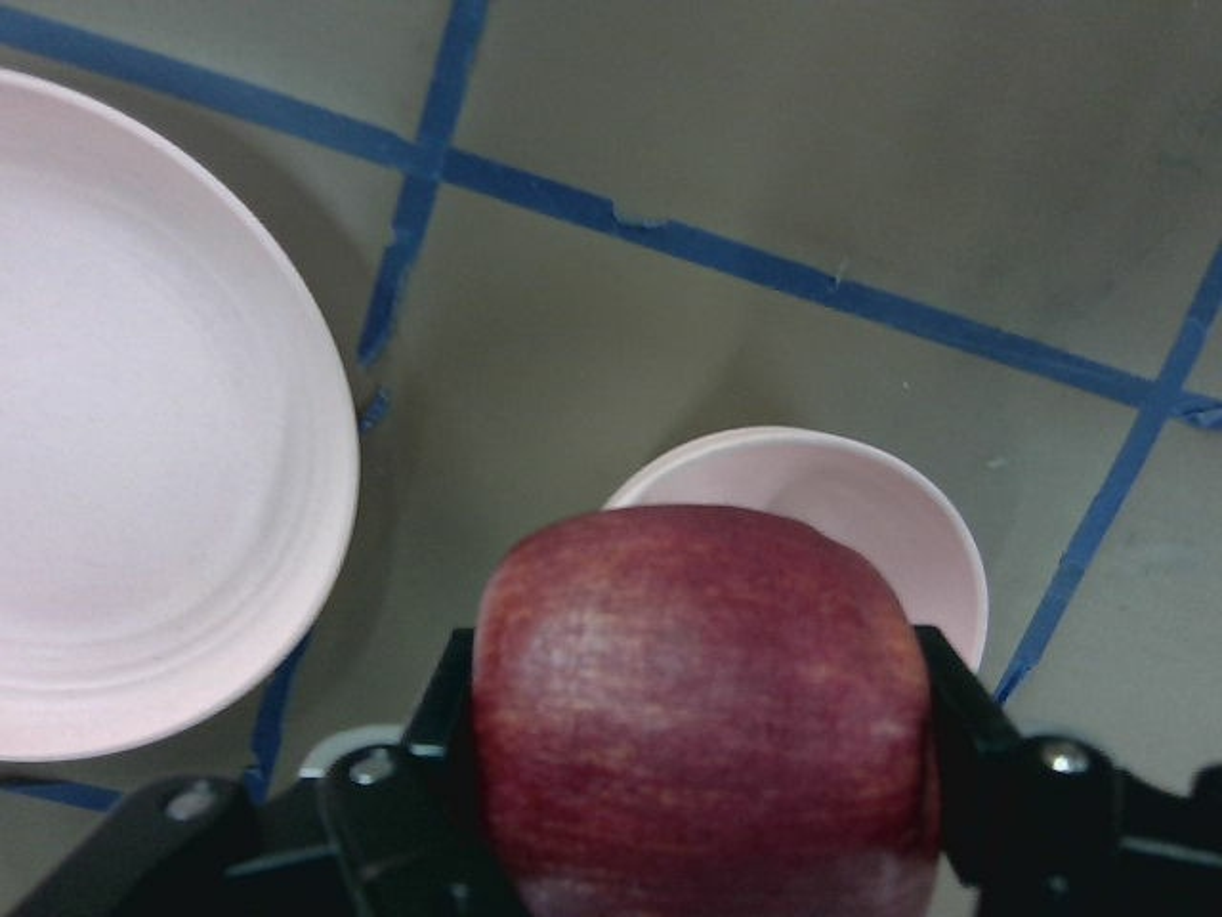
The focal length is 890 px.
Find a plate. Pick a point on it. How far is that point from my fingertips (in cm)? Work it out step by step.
Where the fingertips would meet: pixel (690, 672), depth ≈ 15.9 cm
Plate: pixel (180, 428), depth ≈ 26.5 cm
Ahead = object depth - fingertip depth = 26.5 - 15.9 = 10.6 cm
Right of the fingertips ≈ -14.4 cm
Down from the fingertips ≈ -4.6 cm
Total distance = √(ahead² + right² + down²) = √(10.6² + (-14.4)² + (-4.6)²) = 18.5 cm
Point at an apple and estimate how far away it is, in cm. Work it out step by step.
Location: (701, 682)
Edge pixels: (472, 710), (928, 710)
Size in pixels = 928 - 472 = 456 px
Real size ≈ 6.6 cm
Distance = focal length × real size / size in pixels = 890 × 6.6 / 456 = 12.9 cm
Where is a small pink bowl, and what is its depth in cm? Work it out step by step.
Location: (846, 488)
Edge pixels: (676, 449), (986, 585)
Size in pixels = √((986 - 676)² + (585 - 449)²) = 339 px
Real size ≈ 9.6 cm
Distance = focal length × real size / size in pixels = 890 × 9.6 / 339 = 25.2 cm
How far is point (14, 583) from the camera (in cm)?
27.5
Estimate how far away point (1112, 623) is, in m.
0.314
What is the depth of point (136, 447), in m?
0.266
